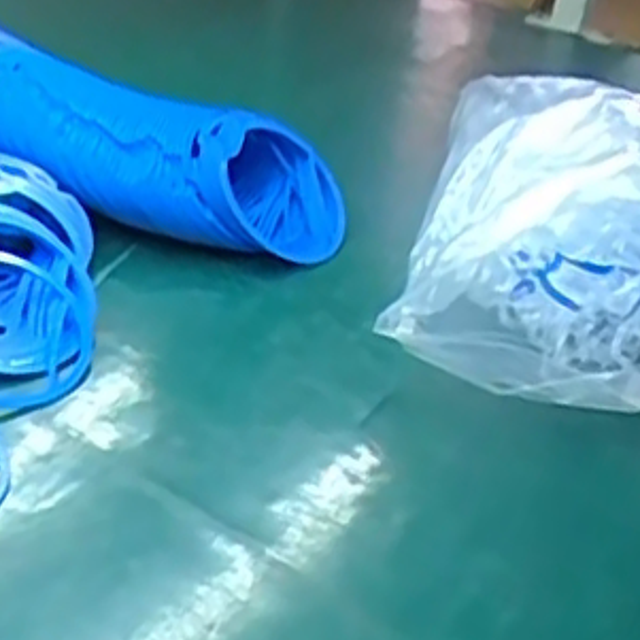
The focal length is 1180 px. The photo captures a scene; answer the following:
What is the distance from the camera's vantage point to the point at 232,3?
1.312 m

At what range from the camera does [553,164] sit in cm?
59.6

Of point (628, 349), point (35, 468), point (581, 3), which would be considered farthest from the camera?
point (581, 3)

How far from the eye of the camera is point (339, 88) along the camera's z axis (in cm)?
133.6

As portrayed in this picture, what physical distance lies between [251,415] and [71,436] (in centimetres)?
8.7

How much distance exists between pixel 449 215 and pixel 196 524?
239 mm

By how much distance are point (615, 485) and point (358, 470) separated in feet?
0.399

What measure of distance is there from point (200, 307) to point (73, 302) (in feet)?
0.243

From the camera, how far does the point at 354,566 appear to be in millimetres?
485

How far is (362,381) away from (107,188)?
195mm

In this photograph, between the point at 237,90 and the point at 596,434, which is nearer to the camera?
the point at 596,434

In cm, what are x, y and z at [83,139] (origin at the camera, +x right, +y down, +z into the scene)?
(-13.7, -10.5, 68.4)

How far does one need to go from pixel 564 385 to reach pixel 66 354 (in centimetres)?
24.5

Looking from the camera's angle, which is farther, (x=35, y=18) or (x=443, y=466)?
(x=35, y=18)

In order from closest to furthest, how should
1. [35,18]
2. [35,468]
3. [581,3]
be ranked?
[35,468]
[581,3]
[35,18]

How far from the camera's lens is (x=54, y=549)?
0.473m

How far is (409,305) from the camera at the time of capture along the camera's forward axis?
1.981ft

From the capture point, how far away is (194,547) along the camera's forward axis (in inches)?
19.15

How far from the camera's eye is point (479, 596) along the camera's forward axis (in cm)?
48.1

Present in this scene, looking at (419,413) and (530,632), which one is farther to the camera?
(419,413)

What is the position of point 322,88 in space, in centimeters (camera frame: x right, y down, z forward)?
(0.2, -26.2, 134.4)

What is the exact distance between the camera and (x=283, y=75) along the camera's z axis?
53.07 inches

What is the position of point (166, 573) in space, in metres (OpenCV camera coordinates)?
(-0.061, 0.101, 0.470)
